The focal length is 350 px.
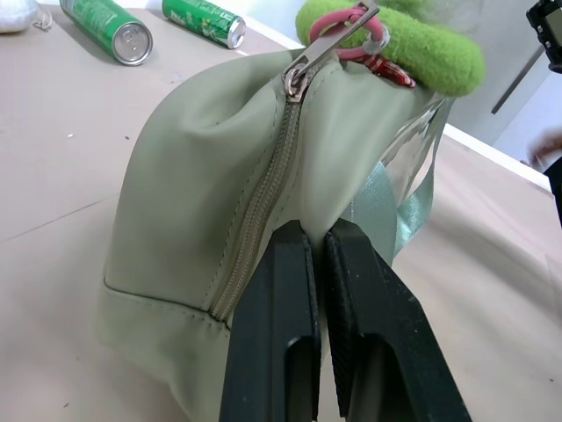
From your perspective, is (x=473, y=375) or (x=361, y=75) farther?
(x=473, y=375)

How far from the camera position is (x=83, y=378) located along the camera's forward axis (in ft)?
0.52

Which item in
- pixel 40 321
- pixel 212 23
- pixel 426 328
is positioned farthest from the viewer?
pixel 212 23

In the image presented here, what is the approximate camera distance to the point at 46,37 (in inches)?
15.92

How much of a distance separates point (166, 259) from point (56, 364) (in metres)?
0.10

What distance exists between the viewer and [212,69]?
117mm

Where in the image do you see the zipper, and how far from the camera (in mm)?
[263, 211], 107 mm

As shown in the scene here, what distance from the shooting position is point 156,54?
477 mm

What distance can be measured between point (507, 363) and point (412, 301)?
263 mm

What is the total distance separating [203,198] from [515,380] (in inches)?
10.67

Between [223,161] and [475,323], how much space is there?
0.27 m

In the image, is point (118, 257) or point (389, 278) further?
point (118, 257)

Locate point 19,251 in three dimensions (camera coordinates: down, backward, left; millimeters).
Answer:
(22, -195, 151)

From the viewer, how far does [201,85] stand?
0.368ft

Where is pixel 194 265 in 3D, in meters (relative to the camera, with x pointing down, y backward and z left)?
(0.017, -0.113, 0.029)

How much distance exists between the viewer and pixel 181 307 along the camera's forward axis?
0.12 metres

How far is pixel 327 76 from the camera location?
105 mm

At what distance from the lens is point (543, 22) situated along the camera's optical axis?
0.26 m
